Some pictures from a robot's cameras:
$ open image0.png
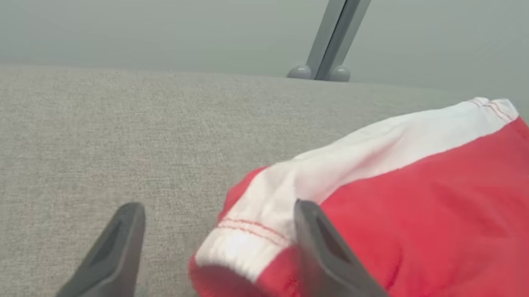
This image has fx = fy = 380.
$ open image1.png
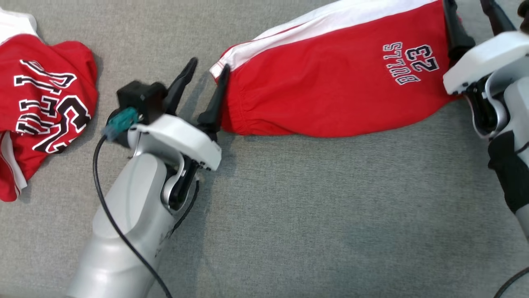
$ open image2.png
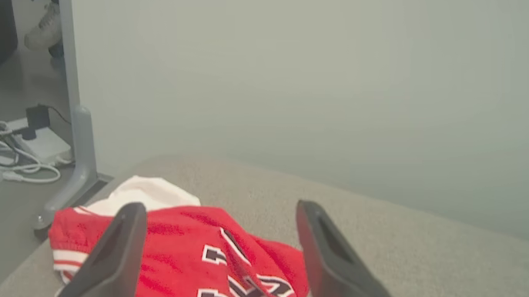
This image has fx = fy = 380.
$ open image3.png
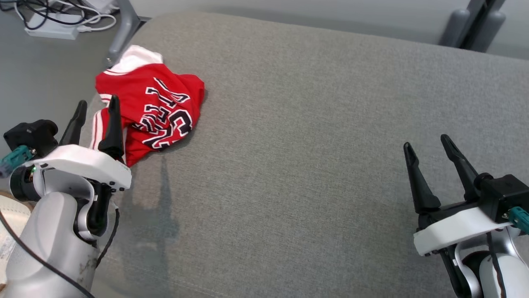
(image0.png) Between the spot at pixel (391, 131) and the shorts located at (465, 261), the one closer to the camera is the shorts located at (465, 261).
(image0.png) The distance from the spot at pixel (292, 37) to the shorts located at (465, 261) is 496 mm.
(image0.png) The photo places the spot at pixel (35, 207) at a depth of 146 mm.
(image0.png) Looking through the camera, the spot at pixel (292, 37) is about 601 mm away.
